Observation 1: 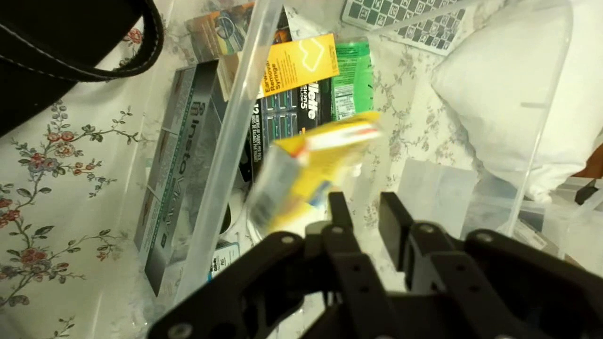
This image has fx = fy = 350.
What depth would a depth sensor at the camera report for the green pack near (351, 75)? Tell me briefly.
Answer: 19.6 inches.
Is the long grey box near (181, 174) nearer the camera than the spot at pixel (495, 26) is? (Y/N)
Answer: Y
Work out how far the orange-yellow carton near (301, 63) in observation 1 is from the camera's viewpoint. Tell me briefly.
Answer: Depth: 15.9 inches.
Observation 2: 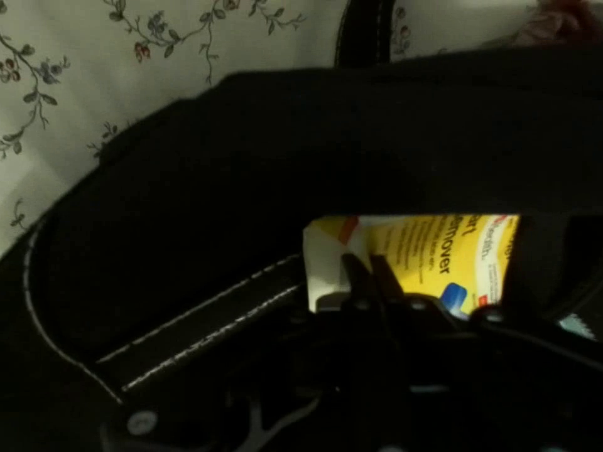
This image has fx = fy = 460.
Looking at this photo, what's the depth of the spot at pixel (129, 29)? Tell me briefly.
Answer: That's 8.8 inches.
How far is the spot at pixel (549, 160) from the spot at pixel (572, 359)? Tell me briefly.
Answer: ~2.4 inches
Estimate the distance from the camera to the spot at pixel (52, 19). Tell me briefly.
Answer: Maybe 8.4 inches.
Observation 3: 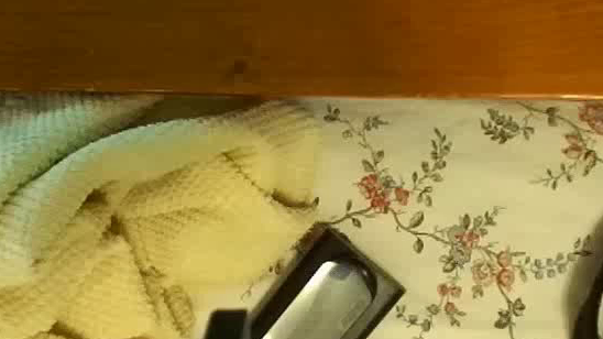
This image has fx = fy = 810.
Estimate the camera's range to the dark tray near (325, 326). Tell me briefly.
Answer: 19.1 inches, roughly.
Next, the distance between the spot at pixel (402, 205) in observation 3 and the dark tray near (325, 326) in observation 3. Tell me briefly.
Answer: Around 3.4 inches.
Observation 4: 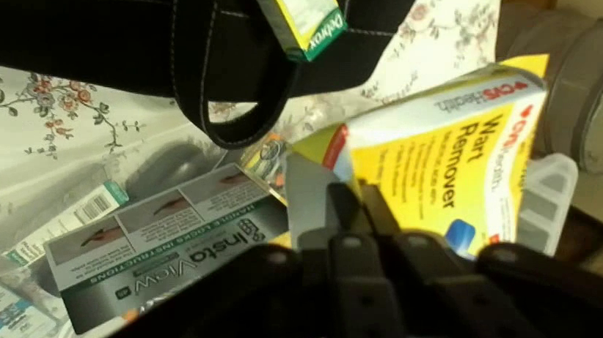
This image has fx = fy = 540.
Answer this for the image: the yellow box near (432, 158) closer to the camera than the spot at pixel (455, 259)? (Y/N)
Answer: N
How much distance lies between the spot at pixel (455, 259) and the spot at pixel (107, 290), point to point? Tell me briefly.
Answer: About 9.8 inches apart.
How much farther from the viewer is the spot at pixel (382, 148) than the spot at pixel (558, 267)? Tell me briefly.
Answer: Looks like 2.2 inches.
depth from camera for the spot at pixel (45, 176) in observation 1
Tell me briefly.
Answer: Its depth is about 12.8 inches.
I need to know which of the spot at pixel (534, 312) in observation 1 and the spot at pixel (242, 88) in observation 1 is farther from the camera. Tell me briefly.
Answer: It's the spot at pixel (242, 88) in observation 1.
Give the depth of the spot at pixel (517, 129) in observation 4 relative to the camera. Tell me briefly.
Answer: I'd estimate 7.8 inches.
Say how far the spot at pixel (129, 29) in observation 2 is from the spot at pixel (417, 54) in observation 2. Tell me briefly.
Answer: About 5.9 inches, straight-line.
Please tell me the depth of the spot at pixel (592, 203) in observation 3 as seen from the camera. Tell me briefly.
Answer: It's about 18.4 inches away.
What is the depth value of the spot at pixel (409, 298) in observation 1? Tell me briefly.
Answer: Roughly 3.7 inches.
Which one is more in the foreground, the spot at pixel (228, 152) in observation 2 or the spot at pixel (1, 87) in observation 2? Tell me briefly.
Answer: the spot at pixel (228, 152) in observation 2
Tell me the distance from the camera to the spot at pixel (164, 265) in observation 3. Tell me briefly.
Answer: It's about 18.1 inches away.
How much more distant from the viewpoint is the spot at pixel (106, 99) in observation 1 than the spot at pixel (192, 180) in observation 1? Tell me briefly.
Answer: The gap is 5.3 inches.
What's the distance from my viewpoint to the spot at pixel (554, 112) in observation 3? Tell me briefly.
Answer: Estimated at 18.7 inches.
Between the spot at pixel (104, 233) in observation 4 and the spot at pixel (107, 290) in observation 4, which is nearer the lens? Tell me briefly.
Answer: Closer: the spot at pixel (107, 290) in observation 4
